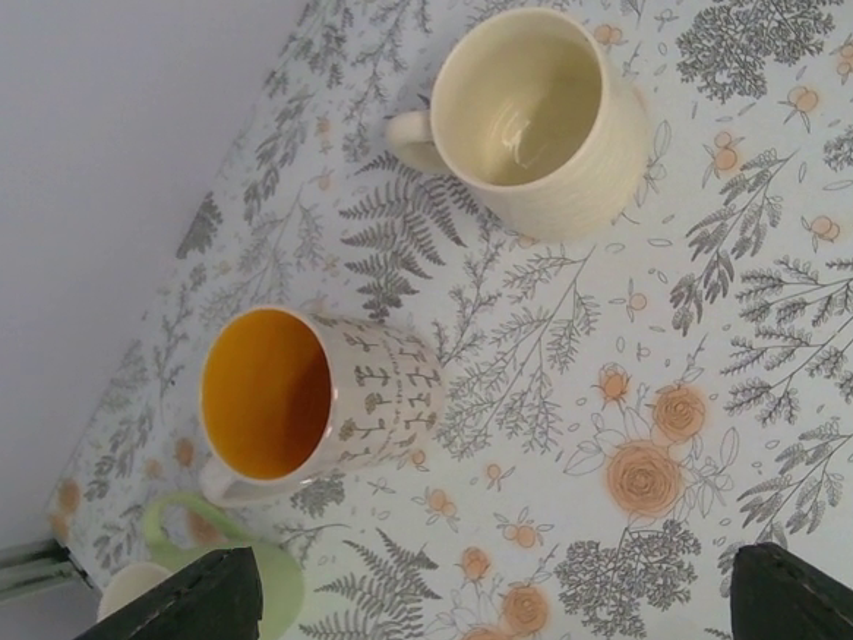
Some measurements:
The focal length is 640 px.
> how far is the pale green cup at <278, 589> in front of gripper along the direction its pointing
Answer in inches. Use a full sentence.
Ignoring sideways offset, the pale green cup at <278, 589> is ahead of the fingertips along the tool axis by 9.2 in.
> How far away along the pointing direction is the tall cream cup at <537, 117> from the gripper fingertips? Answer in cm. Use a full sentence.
Along the tool axis, the tall cream cup at <537, 117> sits beyond the tool tip by 32.5 cm.
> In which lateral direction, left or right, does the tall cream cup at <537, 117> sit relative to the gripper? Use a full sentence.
With respect to the fingers, the tall cream cup at <537, 117> is located on the right.
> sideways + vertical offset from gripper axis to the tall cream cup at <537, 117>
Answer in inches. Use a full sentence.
Aligning the claw with the tall cream cup at <537, 117> in the end effector's frame takes 1.1 in to the right and 1.5 in up.
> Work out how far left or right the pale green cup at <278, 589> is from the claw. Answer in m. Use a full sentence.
Relative to the jaws, the side-to-side position of the pale green cup at <278, 589> is 0.136 m to the left.
